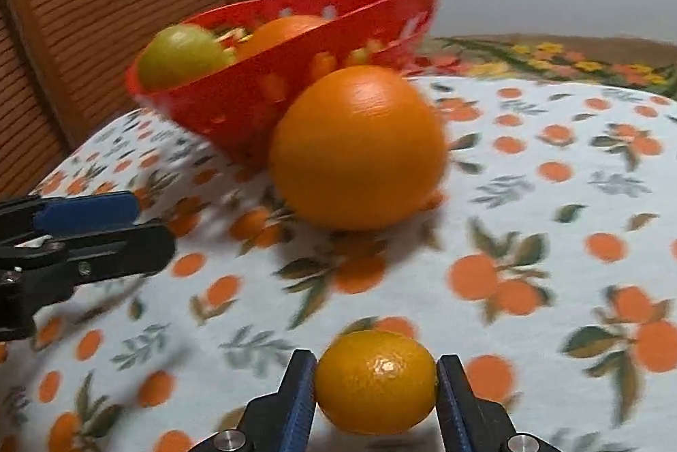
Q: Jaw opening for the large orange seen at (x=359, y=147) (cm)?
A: 8.7
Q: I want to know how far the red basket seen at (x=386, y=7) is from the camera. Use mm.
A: 190
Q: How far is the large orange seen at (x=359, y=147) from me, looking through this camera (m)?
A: 0.171
